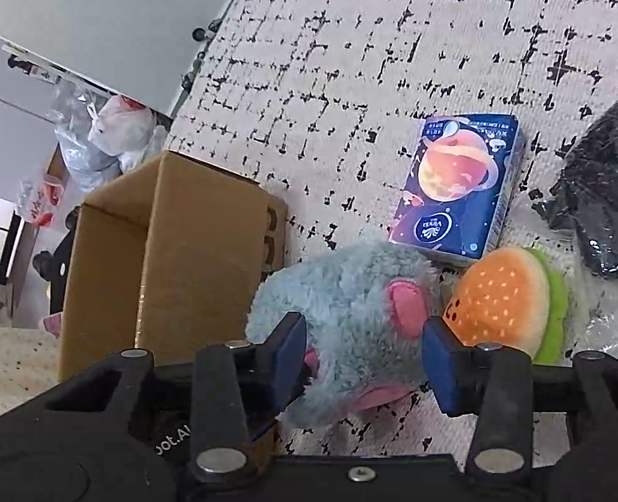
Looking at this photo, what's the depth of pixel (396,154), in centimeters? Answer in a sentence.
Answer:
Measured from the camera, pixel (396,154) is 26.2 centimetres away.
Give me the depth of pixel (61,367). Report lengths in centimeters. Answer in a sentence.
Answer:
The distance between the lens and pixel (61,367) is 32.2 centimetres.
Depth estimate for pixel (400,49), please. Report lengths in centimeters. Answer in a sentence.
Answer:
Pixel (400,49) is at a depth of 27.2 centimetres.
From the camera's viewpoint, is pixel (82,99) closer in than pixel (243,158)?
Answer:
no
